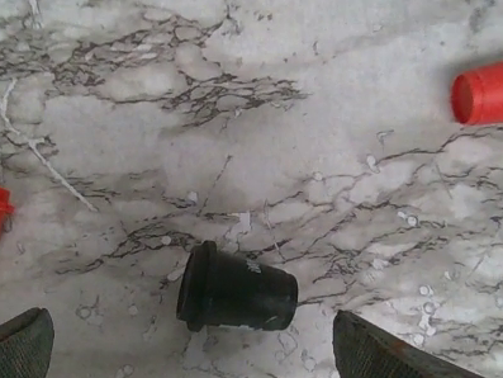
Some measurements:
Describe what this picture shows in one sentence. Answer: A black, tapered, cup-like object lies on its side on a marble-patterned surface, with red objects partly visible at the left and right edges and two dark gripper fingers at the bottom corners.
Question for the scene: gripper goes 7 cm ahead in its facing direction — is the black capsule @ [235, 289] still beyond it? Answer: nope
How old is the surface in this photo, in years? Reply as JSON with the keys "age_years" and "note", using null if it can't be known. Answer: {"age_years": null, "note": "The photo can't tell how old the surface is."}
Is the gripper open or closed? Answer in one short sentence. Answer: The gripper is open.
